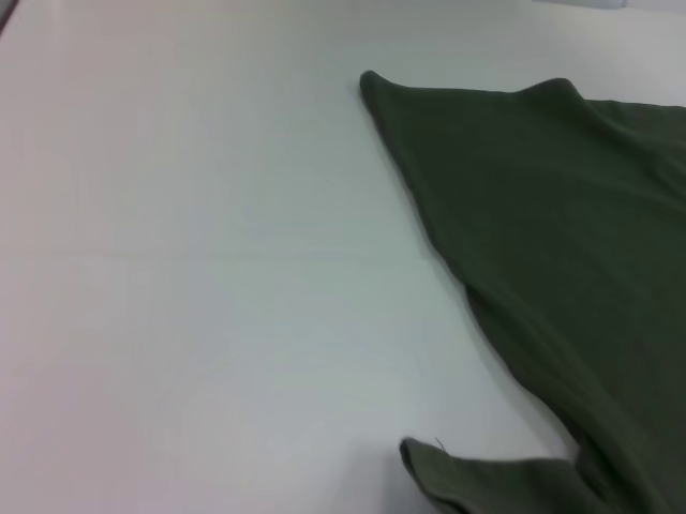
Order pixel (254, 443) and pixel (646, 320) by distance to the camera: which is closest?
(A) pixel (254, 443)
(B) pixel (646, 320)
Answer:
(A) pixel (254, 443)
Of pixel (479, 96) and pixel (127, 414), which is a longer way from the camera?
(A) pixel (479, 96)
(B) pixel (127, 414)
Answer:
(A) pixel (479, 96)
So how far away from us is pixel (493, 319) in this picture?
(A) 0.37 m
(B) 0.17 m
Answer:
(A) 0.37 m
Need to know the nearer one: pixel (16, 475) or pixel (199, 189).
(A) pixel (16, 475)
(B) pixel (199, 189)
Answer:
(A) pixel (16, 475)
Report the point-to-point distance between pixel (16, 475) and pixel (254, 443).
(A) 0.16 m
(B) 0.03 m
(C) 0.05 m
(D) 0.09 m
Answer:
(D) 0.09 m
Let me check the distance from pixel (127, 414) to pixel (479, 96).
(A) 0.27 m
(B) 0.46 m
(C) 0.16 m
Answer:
(B) 0.46 m
